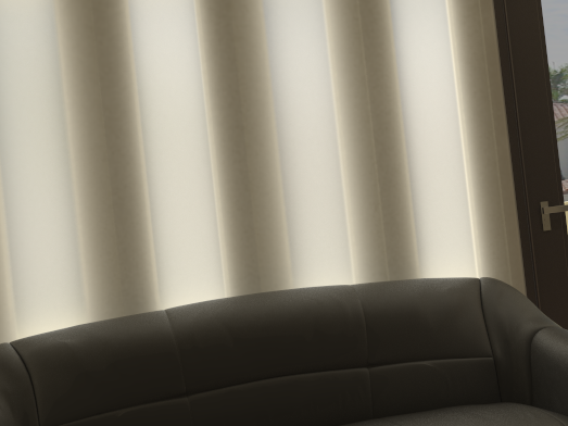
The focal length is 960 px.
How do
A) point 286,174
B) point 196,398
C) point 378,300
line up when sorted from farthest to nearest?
point 286,174
point 378,300
point 196,398

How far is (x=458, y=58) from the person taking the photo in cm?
415

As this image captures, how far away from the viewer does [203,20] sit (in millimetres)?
3917

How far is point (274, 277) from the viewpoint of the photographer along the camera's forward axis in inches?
156

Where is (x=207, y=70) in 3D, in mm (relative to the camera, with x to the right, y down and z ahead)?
(-308, -580, 3918)

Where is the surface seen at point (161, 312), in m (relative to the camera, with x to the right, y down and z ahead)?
(-0.45, 0.37, 3.62)

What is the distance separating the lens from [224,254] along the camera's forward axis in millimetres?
3917

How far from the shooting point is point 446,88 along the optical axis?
13.6ft

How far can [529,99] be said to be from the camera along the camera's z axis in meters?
4.26

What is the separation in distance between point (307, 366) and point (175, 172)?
96 cm

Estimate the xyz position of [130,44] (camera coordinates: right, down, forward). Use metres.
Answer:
(-0.61, -0.67, 3.85)

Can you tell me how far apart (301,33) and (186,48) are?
485 mm

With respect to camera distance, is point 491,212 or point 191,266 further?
point 491,212

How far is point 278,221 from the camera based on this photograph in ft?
13.0

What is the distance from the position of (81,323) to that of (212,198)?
701mm

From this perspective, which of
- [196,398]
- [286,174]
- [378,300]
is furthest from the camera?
[286,174]

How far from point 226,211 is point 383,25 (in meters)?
1.04

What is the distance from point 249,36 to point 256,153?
0.48 meters

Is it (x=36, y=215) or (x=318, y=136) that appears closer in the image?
(x=36, y=215)

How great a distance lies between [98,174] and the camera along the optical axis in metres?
3.82

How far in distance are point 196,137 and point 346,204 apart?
0.69 metres

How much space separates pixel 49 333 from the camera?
3557 millimetres

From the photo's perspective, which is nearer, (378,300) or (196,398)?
(196,398)
